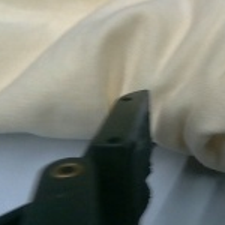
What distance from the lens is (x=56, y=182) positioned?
0.241ft

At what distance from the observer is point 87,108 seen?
4.67 inches

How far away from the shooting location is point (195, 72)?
102mm

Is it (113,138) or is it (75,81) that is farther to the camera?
(75,81)

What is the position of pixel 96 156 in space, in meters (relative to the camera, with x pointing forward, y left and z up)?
(0.079, 0.003, -0.010)

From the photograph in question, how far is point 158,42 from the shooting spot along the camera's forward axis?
0.11m

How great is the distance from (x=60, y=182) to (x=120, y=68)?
0.190 ft

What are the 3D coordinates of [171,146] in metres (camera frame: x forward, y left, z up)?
(0.105, -0.019, -0.011)

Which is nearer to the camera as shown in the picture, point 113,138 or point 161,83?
point 113,138

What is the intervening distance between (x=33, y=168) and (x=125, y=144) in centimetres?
6.3

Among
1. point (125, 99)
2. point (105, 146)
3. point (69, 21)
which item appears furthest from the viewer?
point (69, 21)

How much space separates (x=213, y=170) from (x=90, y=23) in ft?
0.23

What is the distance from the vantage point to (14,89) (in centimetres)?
12.5

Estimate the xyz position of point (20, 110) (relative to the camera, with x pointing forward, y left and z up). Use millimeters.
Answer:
(122, 31, 1)

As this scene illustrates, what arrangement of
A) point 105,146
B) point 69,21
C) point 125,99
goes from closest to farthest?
point 105,146, point 125,99, point 69,21

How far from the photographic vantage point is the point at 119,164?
76 millimetres

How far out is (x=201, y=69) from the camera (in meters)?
0.10

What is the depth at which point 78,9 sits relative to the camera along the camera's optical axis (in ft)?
0.52

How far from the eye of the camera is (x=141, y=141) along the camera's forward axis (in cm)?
8.3

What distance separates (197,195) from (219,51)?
0.167 ft

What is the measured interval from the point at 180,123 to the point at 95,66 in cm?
3.7
